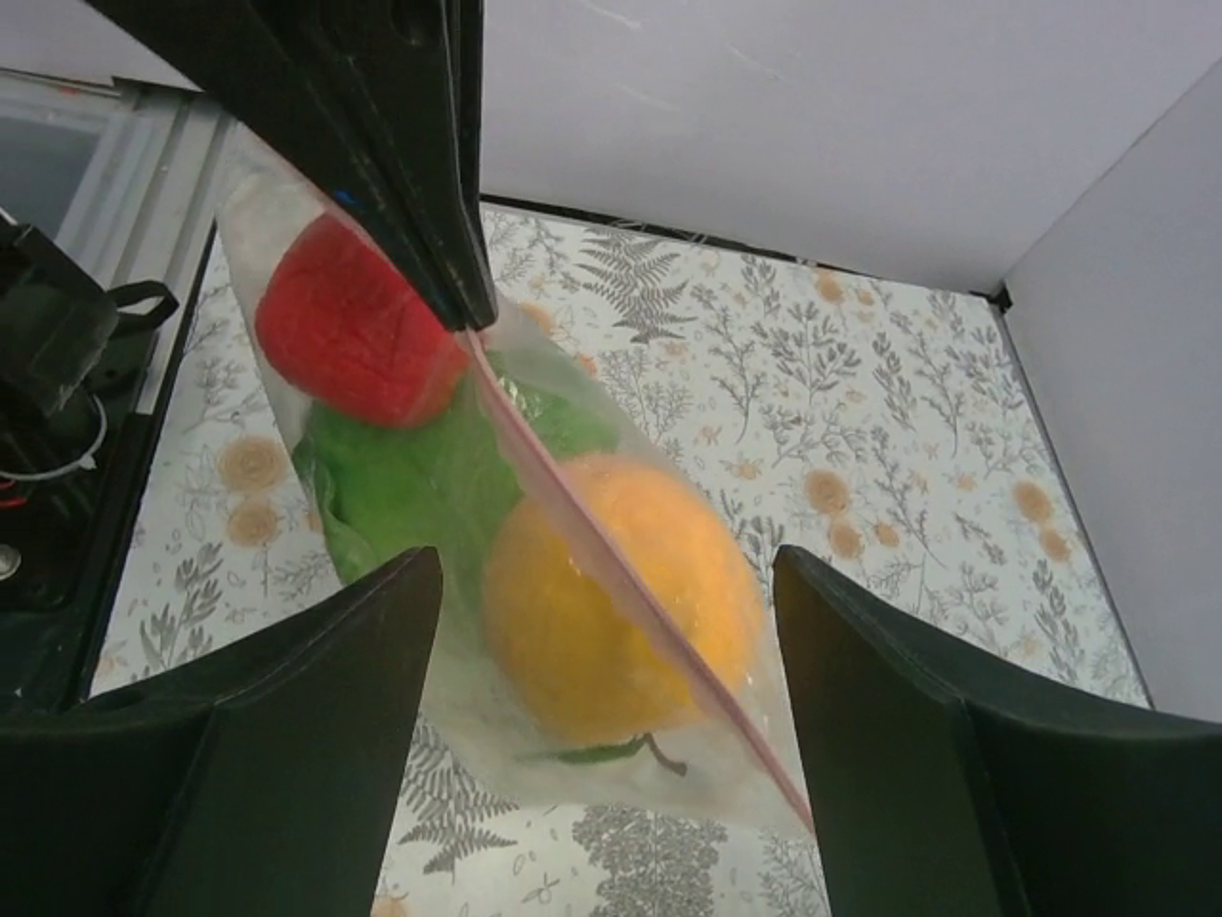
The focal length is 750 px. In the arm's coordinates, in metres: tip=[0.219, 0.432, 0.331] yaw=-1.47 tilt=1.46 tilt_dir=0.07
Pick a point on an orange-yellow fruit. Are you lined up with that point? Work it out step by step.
Orange-yellow fruit: at (583, 667)
Going straight down, the gripper lands at: (552, 642)
Gap right in the image ≈ 0.007 m
Gap up in the image ≈ -0.006 m
Image right, in the arm's axes = (cos(yaw), sin(yaw)) = (cos(-1.47), sin(-1.47)) = (0.101, -0.995)
Image up, in the arm's axes = (-sin(yaw), cos(yaw)) = (0.995, 0.101)
Move = gap right × image right + gap up × image up = 0.007 × (0.101, -0.995) + (-0.006) × (0.995, 0.101) = (-0.005, -0.008) m
Goal = tip + move = (0.219, 0.432) + (-0.005, -0.008) = (0.214, 0.424) m
Distance to move = √((-0.005)² + (-0.008)²) = 0.009 m
Lined up (within 0.02 m)? 0.009 < 0.02, so yes
